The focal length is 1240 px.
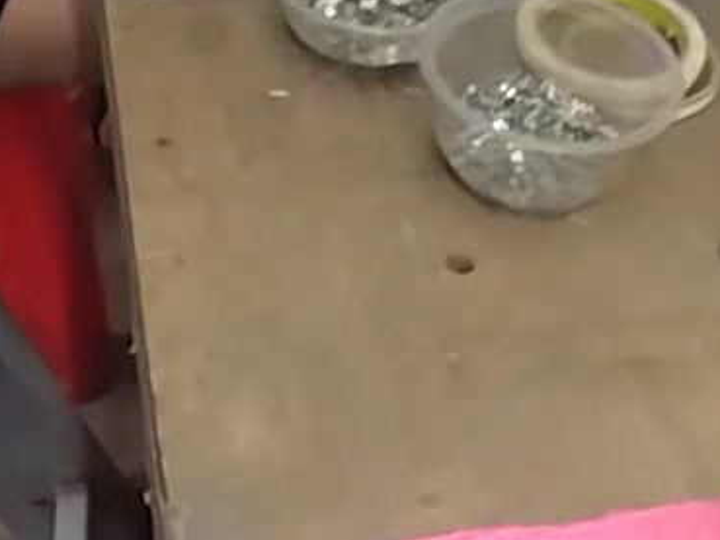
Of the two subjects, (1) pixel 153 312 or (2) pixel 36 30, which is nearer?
(1) pixel 153 312

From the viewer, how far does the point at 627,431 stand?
1.614 feet

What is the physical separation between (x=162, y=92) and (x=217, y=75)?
32mm

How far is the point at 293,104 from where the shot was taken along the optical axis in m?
0.61

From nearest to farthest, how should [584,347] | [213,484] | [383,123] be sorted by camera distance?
1. [213,484]
2. [584,347]
3. [383,123]

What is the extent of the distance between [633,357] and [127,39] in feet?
0.95

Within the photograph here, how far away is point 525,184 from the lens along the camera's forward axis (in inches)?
21.96

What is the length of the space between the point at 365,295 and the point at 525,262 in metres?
0.07

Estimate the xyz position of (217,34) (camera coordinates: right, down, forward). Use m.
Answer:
(-0.073, -0.122, 0.633)

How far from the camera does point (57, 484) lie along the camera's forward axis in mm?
1058

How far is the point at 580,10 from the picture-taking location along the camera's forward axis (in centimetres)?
64.7

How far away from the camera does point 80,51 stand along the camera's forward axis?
933mm

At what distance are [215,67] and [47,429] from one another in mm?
474

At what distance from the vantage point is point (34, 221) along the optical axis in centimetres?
128.2

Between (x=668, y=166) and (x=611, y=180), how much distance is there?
4.0cm

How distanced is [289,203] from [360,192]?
0.03 meters

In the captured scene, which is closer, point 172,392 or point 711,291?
point 172,392

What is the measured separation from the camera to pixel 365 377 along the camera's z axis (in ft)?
1.64

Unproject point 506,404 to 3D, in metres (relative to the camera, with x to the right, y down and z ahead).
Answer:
(0.058, 0.053, 0.494)

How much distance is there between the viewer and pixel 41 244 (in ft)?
4.28

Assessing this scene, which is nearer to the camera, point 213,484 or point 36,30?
point 213,484

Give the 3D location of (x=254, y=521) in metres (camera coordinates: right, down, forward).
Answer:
(-0.038, 0.091, 0.455)

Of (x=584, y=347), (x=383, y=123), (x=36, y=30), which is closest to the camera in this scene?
(x=584, y=347)
